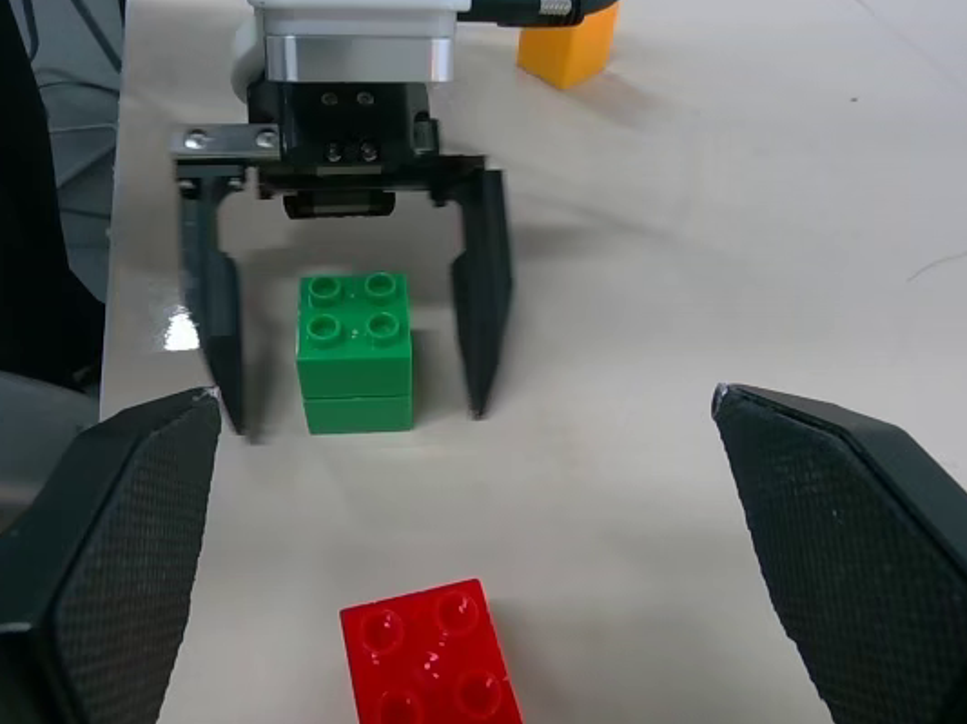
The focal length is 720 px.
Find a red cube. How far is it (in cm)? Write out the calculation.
Location: (430, 675)
Edge pixels: (354, 698), (504, 663)
Span in pixels = √((504 − 354)² + (698 − 663)²) = 154 px
Physical span ≈ 2.9 cm
Depth = focal length × physical span ÷ span in pixels = 720 × 2.9 ÷ 154 = 13.6 cm
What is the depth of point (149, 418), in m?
0.08
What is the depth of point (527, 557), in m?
0.18
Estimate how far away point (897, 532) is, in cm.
6.6
